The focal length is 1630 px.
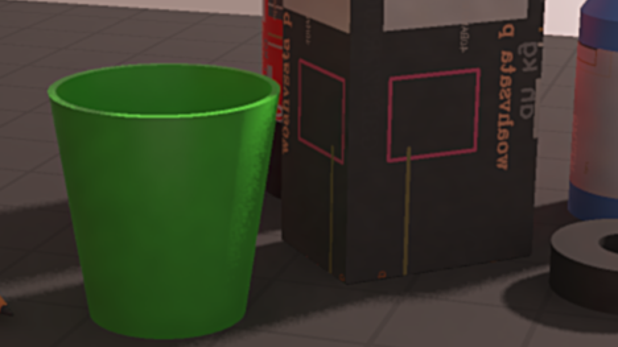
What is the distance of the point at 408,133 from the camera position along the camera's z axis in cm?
68.9

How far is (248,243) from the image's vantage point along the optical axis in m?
0.642

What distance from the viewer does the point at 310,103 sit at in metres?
0.705

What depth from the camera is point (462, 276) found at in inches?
27.89

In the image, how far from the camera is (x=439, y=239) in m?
0.710

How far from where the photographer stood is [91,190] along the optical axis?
24.32 inches

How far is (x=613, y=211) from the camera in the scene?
77.2cm

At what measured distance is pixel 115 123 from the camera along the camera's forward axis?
0.599m
